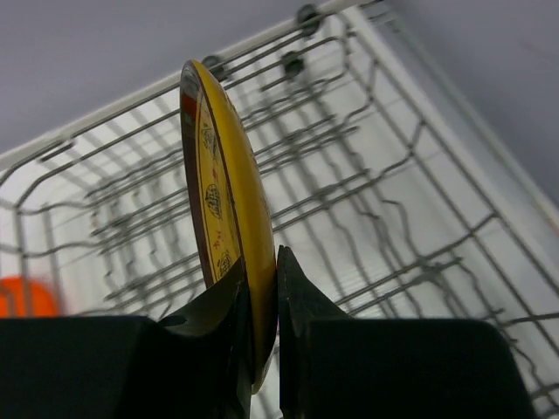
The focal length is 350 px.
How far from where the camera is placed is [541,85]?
1.106 feet

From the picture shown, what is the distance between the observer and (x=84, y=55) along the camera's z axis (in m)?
0.444

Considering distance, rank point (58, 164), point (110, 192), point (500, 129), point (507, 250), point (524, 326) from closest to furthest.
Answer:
1. point (524, 326)
2. point (507, 250)
3. point (500, 129)
4. point (110, 192)
5. point (58, 164)

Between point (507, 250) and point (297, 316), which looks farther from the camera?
point (507, 250)

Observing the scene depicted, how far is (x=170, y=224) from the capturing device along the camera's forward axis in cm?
41.2

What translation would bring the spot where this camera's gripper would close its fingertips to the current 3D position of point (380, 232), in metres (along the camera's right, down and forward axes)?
(0.111, 0.003, 0.217)

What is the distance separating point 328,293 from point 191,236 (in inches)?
6.67

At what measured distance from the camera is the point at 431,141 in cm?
39.7

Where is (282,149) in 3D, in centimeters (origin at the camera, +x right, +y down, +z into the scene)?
(0.2, -7.6, 42.3)

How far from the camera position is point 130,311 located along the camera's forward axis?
1.258 feet

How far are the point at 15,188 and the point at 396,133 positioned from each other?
51.6 cm

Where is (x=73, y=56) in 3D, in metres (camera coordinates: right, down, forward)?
(-0.267, -0.201, 0.439)

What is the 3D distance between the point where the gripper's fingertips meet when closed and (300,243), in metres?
0.231

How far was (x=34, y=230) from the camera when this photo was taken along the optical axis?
44.6cm

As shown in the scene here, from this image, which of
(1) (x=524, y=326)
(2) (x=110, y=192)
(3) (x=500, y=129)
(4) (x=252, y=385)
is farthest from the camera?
(2) (x=110, y=192)

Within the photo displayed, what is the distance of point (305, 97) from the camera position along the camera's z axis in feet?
1.457

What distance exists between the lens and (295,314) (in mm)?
78

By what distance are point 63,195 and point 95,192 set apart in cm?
5.3

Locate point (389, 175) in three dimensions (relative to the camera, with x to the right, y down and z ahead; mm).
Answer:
(122, -40, 388)

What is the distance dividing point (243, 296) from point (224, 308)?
1.2 cm

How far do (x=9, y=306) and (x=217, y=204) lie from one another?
0.376 meters

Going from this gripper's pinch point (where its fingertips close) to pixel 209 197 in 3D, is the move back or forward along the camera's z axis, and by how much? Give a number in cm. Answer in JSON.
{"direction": "forward", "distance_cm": 5.0}

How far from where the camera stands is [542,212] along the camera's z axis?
364 mm

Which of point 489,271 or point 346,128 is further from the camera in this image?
point 346,128

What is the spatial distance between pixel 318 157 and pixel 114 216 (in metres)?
0.262

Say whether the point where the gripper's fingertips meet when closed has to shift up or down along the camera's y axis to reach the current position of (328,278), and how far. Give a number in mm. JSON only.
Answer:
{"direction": "down", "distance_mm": 50}

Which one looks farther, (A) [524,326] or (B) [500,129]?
(B) [500,129]
